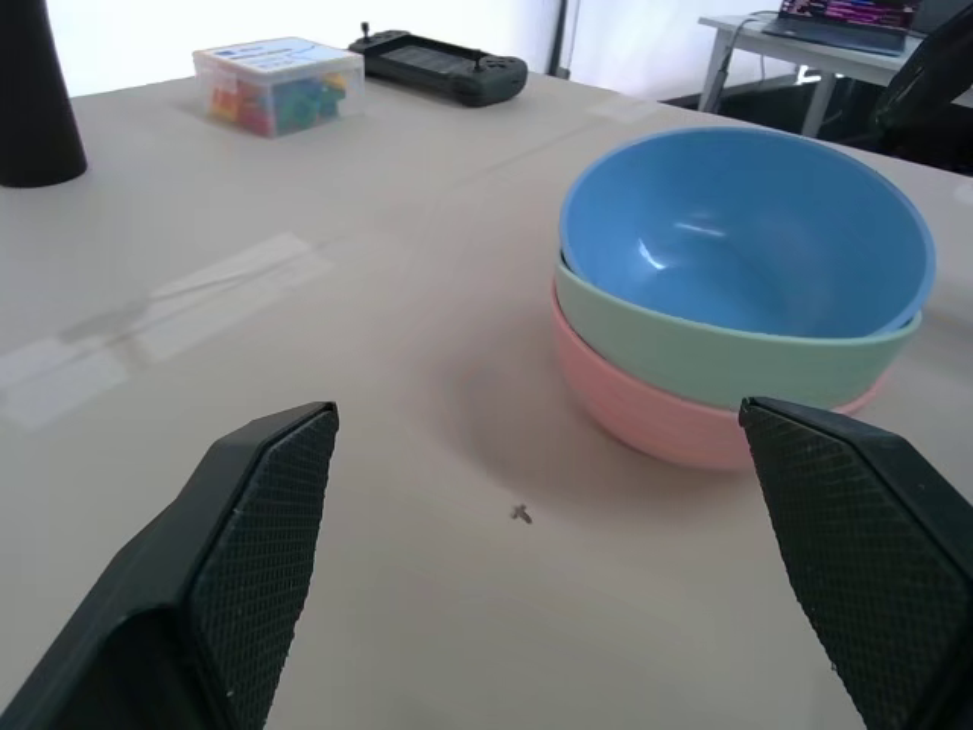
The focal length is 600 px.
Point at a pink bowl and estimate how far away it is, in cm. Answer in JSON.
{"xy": [684, 432], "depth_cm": 21.9}
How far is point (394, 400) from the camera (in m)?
0.280
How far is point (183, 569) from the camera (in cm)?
5.8
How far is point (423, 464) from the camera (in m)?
0.251
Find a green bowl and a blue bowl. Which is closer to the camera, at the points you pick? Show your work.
Green bowl: at (715, 365), depth: about 19.6 cm
Blue bowl: at (738, 228), depth: about 29.0 cm
Compare the depths: 19.6 < 29.0
Closer: green bowl
